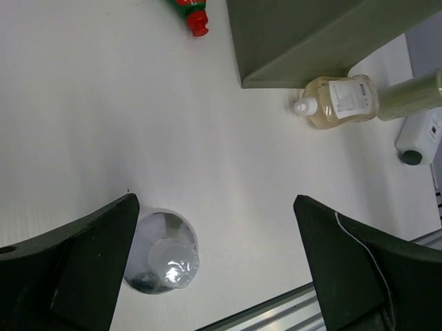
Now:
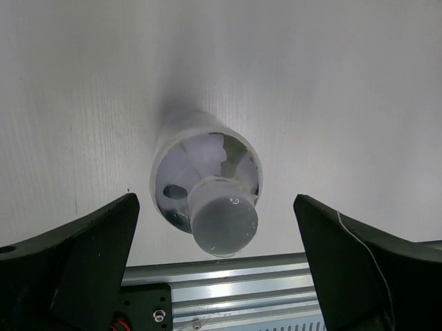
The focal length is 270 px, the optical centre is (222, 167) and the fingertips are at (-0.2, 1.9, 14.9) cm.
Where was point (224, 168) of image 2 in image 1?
[168, 232]
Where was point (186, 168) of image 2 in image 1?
[141, 241]
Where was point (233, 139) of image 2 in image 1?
[171, 216]
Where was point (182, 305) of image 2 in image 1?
out of view
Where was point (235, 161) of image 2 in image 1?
[176, 227]
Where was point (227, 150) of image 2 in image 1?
[168, 223]
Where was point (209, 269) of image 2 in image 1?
out of view
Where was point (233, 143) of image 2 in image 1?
[171, 219]
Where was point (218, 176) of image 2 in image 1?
[165, 237]
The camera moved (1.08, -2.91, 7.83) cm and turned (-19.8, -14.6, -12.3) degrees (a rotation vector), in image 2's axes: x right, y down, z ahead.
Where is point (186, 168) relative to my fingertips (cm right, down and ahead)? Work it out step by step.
Same point in image 1: (141, 241)
Lens distortion: small
Corrected for the turn = (141, 241) rotated by (19.8, 14.6, 12.3) degrees = (210, 135)
Shift in y = 135 - 168 = -33 px
Pixels from centre = 135 - 167 = -32 px
Depth = (focal length * move down - pixels from centre * move ahead) / shift = (270 * (-2.91) - (-32) * 7.83) / (-33) = (-785.7 - (-250.56)) / (-33) = -535.14 / (-33) = 16.2 cm
Right of the camera = (x - centre x) * depth / focal length = (186 - 222) * 16.2 / 270 = -2.2 cm
Down from the camera = (y - centre y) * depth / focal length = (168 - 167) * 16.2 / 270 = 0.1 cm
Offset = (right, down, depth) - fingertips = (-2.2, 0.1, 16.2) - (-0.2, 1.9, 14.9) = (-2.0, -1.8, 1.3) cm
Between the fingers? no
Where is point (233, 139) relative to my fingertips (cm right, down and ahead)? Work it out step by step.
Same point in image 1: (171, 216)
Lens distortion: small
Corrected for the turn = (171, 216) rotated by (19.8, 14.6, 12.3) degrees = (242, 117)
Shift in y = 117 - 139 = -22 px
Pixels from centre = 117 - 167 = -50 px
Depth = (focal length * move down - pixels from centre * move ahead) / shift = (270 * (-2.91) - (-50) * 7.83) / (-22) = (-785.7 - (-391.5)) / (-22) = -394.2 / (-22) = 17.9 cm
Right of the camera = (x - centre x) * depth / focal length = (233 - 222) * 17.9 / 270 = 0.7 cm
Down from the camera = (y - centre y) * depth / focal length = (139 - 167) * 17.9 / 270 = -1.9 cm
Offset = (right, down, depth) - fingertips = (0.7, -1.9, 17.9) - (-0.2, 1.9, 14.9) = (0.9, -3.8, 3.0) cm
Between the fingers? no
